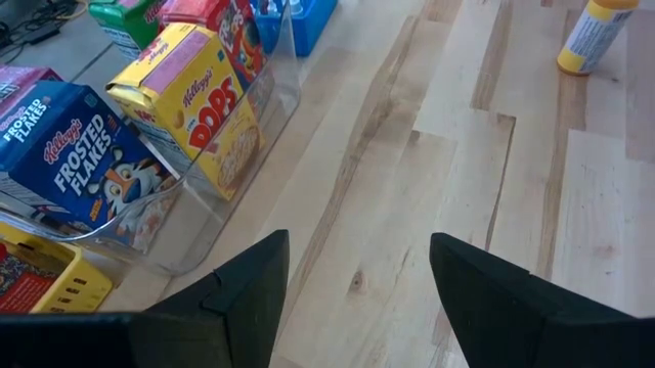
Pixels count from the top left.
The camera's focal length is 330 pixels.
I need to move sideways to line up with the blue box at (80,168), and the move is 6.8 inches to the left.
Lining my fingers up with the yellow box at (176,91) takes a sideways move of 4.2 inches to the left.
Moving straight along its axis, the tool tip reaches the level of the bottle at (606,14) after 8.4 inches.
Relative to the camera, the blue box at (80,168) sits at a depth of 8.4 inches.
The lateral correction needed for the bottle at (606,14) is to the right.
